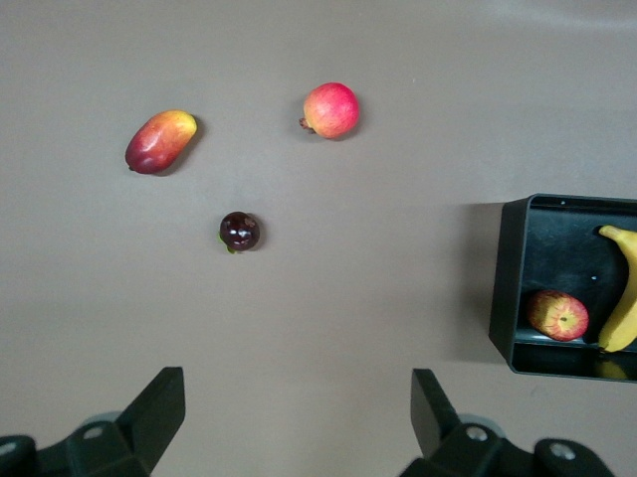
### How far above or below the gripper's pointing line is the evenly pinkish-red fruit near <330, 106> in the wrist camera image? Answer in centimetres.
21.6cm up

### Test item: indicate whether the evenly pinkish-red fruit near <330, 106> is located left or right of the gripper.
right

### Tell me how much farther the gripper must advance to line up with the evenly pinkish-red fruit near <330, 106>. Answer in centimetres.
about 38.3cm

